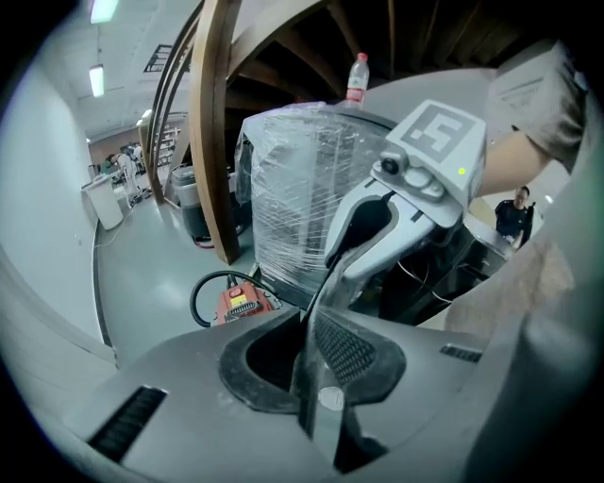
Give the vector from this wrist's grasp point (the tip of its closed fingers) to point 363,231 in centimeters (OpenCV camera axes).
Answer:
(6.3, -6.3, 5.1)

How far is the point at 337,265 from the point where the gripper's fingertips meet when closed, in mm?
48

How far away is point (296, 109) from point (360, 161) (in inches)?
9.91

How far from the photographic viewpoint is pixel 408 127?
9.7 cm

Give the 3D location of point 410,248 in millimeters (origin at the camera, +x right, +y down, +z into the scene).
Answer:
(93, 7, 107)

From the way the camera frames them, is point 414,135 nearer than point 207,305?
Yes

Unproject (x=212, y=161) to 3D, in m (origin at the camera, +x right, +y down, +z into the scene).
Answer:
(-0.493, -0.426, 0.640)

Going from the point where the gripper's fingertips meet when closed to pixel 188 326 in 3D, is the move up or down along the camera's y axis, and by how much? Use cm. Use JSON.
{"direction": "down", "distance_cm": 50.9}

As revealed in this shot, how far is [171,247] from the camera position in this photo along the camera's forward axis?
111.6 centimetres

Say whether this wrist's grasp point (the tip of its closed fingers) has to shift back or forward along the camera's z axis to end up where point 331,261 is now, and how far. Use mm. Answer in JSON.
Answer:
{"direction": "forward", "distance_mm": 41}

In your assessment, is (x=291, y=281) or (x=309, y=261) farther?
(x=291, y=281)

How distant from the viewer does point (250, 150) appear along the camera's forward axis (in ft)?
1.775

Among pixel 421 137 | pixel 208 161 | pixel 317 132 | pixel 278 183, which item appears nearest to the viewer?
pixel 421 137

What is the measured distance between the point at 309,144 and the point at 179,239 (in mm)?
1583

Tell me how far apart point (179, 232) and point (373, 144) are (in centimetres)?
184.4

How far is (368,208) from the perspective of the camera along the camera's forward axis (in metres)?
0.148

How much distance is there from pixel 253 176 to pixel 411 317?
1056mm

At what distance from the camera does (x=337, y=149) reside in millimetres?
359

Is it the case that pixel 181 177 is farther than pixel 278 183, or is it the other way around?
pixel 181 177

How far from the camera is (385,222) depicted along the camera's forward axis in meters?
0.150

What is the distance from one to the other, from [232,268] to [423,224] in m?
1.219

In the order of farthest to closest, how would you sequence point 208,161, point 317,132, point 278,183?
point 208,161, point 278,183, point 317,132

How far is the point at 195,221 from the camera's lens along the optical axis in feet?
3.312

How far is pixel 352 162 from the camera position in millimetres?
368

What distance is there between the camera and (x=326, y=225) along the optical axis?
1.641 ft

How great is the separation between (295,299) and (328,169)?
751 mm

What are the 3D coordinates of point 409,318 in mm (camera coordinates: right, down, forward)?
(589, 439, 629)
